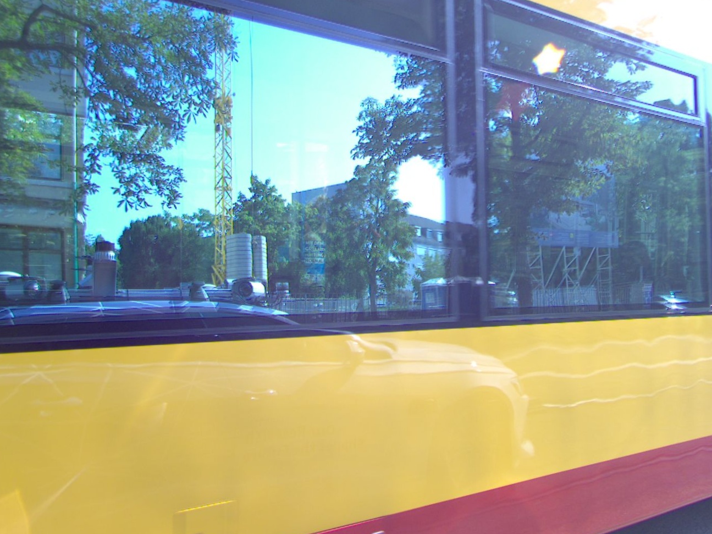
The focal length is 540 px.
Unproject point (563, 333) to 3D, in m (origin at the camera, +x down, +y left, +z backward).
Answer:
(0.28, -0.90, -2.42)

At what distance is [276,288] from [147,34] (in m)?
1.27

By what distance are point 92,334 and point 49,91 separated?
1.61 metres

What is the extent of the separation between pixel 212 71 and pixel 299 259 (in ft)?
3.21

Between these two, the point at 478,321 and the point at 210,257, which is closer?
the point at 210,257

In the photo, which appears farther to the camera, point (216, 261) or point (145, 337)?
point (145, 337)

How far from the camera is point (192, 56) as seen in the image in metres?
1.66

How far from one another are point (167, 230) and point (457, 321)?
3.63 ft

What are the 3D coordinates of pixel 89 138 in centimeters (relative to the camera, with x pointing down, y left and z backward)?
(-86, 187, -368)

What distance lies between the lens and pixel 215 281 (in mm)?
1606

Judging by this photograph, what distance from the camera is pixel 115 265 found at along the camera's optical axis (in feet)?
12.5

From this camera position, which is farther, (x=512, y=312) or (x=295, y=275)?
(x=295, y=275)

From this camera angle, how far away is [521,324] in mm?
2251

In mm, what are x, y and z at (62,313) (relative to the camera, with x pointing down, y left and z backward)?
(310, 2028, -3621)

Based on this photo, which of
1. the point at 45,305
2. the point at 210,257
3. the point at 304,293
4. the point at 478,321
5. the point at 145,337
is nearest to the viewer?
the point at 210,257

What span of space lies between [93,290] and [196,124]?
8.44ft

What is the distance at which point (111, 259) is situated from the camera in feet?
12.3

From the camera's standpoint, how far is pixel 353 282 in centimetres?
212

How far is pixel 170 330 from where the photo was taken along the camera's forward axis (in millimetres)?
3076

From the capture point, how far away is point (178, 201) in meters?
1.64

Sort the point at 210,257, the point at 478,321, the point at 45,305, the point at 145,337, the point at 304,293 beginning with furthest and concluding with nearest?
the point at 145,337
the point at 45,305
the point at 304,293
the point at 478,321
the point at 210,257

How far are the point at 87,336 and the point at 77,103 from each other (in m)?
1.55

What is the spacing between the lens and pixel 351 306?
1949mm
